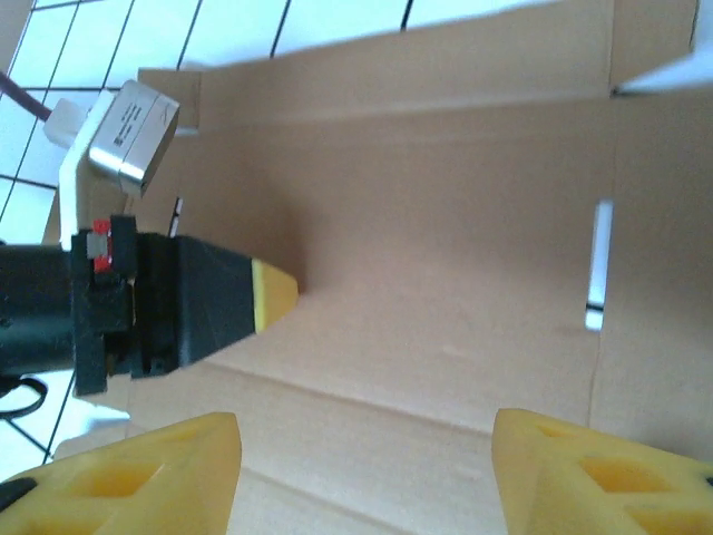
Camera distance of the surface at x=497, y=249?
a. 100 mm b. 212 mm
b. 212 mm
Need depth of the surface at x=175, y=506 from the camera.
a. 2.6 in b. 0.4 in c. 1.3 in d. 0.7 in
a. 2.6 in
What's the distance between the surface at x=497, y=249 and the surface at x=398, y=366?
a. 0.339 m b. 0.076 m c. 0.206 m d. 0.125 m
b. 0.076 m
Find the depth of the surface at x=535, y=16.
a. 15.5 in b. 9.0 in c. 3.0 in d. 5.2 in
b. 9.0 in
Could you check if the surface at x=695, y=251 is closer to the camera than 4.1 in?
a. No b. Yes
a. No
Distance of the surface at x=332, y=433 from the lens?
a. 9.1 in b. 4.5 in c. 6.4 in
a. 9.1 in
